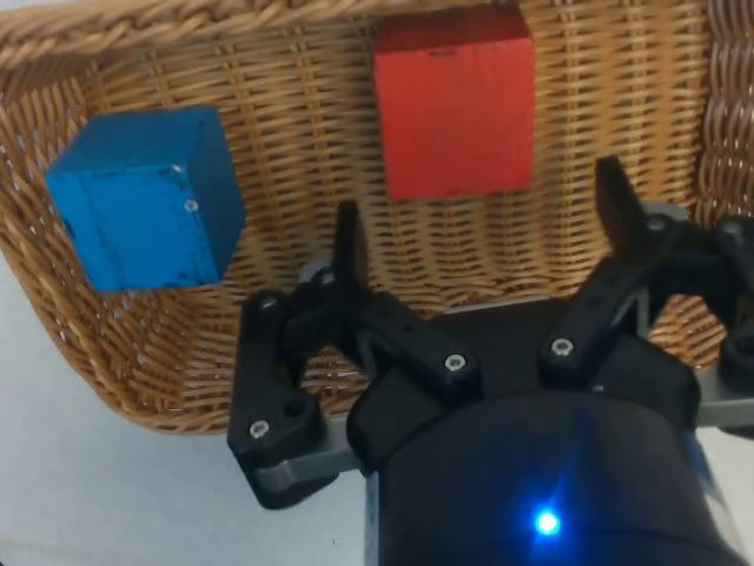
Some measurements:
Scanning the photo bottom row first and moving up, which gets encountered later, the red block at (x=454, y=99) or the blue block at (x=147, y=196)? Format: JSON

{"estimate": "the red block"}

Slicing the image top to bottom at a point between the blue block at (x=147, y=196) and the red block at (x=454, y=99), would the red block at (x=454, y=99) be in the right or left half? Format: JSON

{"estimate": "right"}

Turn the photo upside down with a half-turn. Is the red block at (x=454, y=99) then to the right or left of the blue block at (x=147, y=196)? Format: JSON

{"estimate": "left"}

